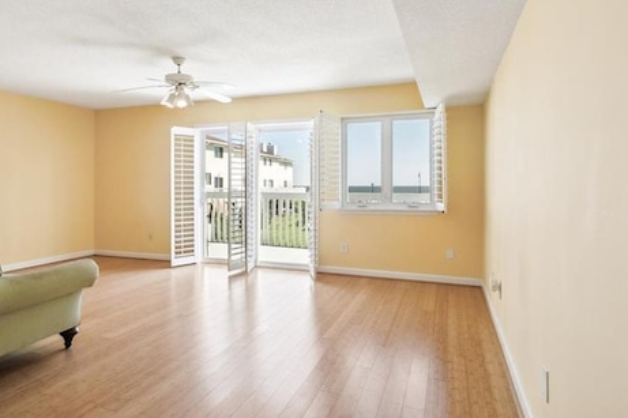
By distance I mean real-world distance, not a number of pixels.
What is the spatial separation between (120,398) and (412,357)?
6.03 ft

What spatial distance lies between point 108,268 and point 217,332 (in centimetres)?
311

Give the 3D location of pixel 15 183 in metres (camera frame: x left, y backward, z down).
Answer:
(4.09, -5.35, -0.36)

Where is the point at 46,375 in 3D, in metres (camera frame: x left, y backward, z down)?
(1.63, -2.46, 1.01)

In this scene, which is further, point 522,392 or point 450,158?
point 450,158

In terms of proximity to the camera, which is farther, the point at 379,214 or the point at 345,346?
the point at 379,214

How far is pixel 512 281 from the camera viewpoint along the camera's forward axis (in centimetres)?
272

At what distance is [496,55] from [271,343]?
2650mm

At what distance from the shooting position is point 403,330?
345 centimetres

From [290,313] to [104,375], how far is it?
1.71 metres

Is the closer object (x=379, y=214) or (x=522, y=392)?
(x=522, y=392)

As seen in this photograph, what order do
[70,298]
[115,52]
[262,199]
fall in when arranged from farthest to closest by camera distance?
1. [262,199]
2. [115,52]
3. [70,298]

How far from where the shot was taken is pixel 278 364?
275 cm

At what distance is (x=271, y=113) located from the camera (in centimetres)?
565

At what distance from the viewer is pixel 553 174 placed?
1698 millimetres

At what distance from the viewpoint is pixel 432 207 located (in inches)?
200

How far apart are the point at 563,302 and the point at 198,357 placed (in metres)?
2.18

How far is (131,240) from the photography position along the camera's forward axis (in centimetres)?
641

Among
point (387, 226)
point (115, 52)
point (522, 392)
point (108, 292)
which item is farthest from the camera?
point (387, 226)

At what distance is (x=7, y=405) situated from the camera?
2103 mm

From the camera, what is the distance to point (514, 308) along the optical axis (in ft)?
8.70

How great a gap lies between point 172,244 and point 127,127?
6.93 feet

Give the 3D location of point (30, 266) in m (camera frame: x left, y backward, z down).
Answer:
(3.98, -5.55, 0.80)
